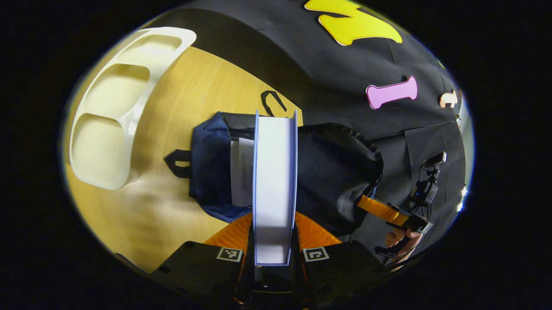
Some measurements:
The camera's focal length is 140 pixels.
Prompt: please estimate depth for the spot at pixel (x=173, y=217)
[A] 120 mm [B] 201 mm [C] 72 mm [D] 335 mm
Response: B

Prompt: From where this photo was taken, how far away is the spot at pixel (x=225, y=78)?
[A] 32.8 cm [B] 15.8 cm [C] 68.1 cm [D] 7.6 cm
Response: A

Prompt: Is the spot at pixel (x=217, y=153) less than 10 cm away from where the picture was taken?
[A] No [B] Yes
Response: A

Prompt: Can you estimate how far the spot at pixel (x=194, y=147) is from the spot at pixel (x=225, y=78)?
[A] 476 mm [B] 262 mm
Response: B

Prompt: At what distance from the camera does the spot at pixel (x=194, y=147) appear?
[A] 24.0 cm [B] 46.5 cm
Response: A

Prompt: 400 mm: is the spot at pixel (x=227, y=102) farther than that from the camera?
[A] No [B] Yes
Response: A

